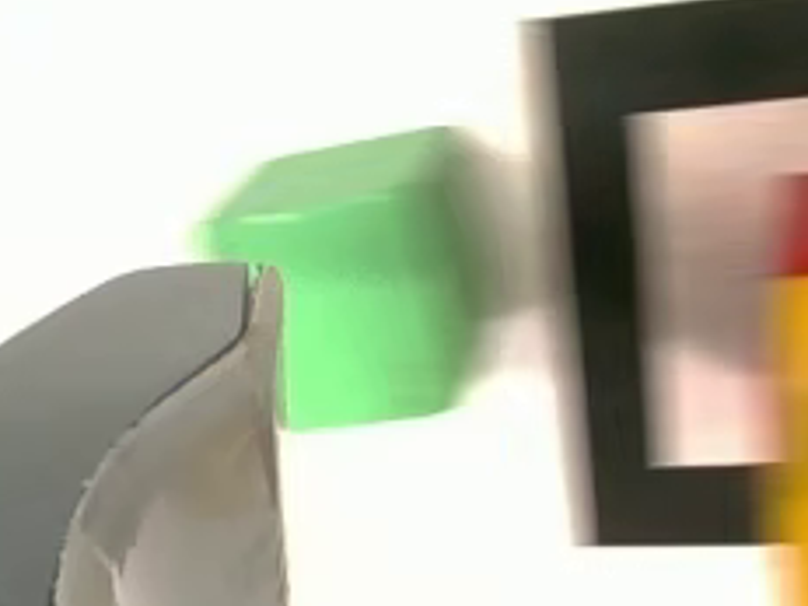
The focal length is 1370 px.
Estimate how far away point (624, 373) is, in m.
0.26
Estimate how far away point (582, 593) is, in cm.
28.6
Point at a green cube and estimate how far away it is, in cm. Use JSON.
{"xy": [365, 222], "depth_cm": 21.9}
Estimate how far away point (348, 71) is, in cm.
25.0
